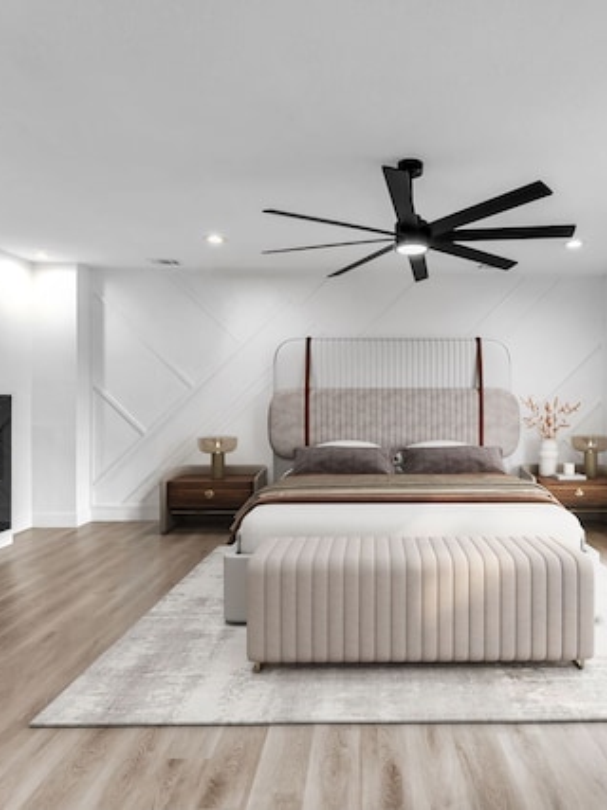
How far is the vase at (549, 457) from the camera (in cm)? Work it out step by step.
Opposite edges: (549, 438), (547, 476)
True size ≈ 35.8 cm
Size in the image = √((549 − 547)² + (476 − 438)²) = 38 px
Focal length ≈ 580 px
Distance = focal length × true size ÷ size in the image = 580 × 35.8 ÷ 38 = 546.4 cm
